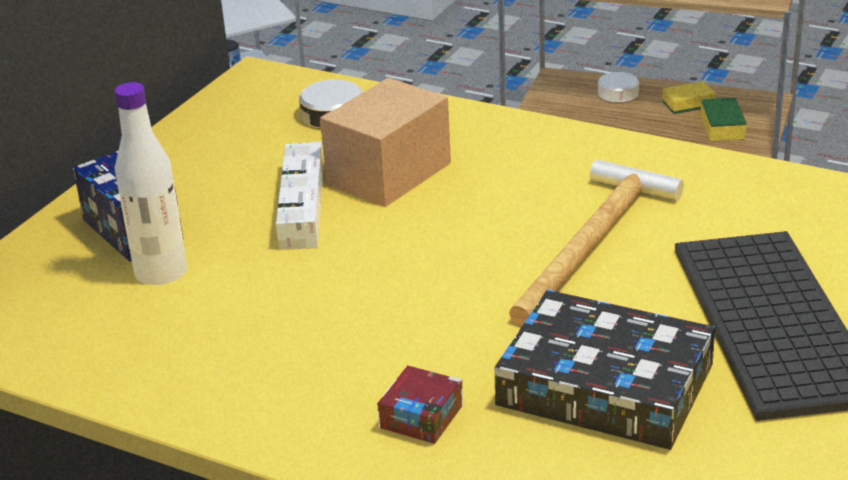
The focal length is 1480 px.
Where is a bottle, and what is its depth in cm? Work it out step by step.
Position in the image: (147, 194)
Endpoints: (118, 188), (172, 178)
Apparent span = sqrt((172 - 118)**2 + (188 - 178)**2) = 55 px
True span ~ 5.9 cm
Distance from the camera = focal length * true span / apparent span = 1480 * 5.9 / 55 = 158.8 cm
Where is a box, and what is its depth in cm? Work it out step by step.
Position in the image: (300, 196)
Endpoints: (279, 194), (321, 197)
Apparent span = sqrt((321 - 279)**2 + (197 - 194)**2) = 42 px
True span ~ 5.0 cm
Distance from the camera = focal length * true span / apparent span = 1480 * 5.0 / 42 = 176.2 cm
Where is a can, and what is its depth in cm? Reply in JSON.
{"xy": [325, 99], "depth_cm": 195.0}
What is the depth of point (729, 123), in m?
2.921
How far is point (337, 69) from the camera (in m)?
4.044
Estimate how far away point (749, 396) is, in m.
1.432
